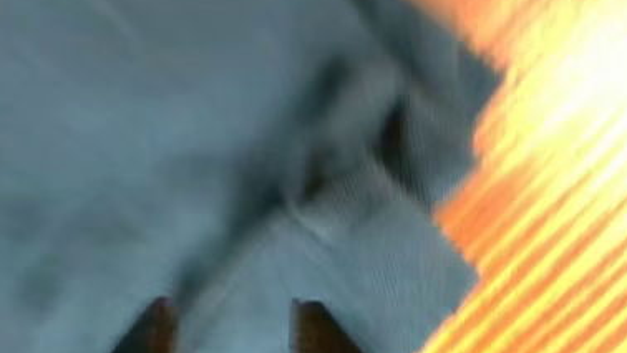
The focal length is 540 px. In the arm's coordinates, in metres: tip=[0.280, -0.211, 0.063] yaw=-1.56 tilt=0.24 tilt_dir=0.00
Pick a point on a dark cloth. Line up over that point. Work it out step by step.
Dark cloth: at (173, 128)
Where the gripper would land: (247, 192)
Offset right in the picture ~ -0.023 m
Offset up in the picture ~ 0.020 m
Picture right, in the arm's axes = (cos(yaw), sin(yaw)) = (cos(-1.56), sin(-1.56)) = (0.011, -1.000)
Picture up, in the arm's axes = (-sin(yaw), cos(yaw)) = (1.000, 0.011)
Move = offset right * picture right + offset up * picture up = -0.023 * (0.011, -1.000) + 0.020 * (1.000, 0.011) = (0.020, 0.023) m
New position = tip + move = (0.280, -0.211) + (0.020, 0.023) = (0.300, -0.188) m
Distance to move = sqrt(0.020**2 + 0.023**2) = 0.030 m
Lined up to begin with (within 0.02 m)? 0.030 >= 0.02, so no
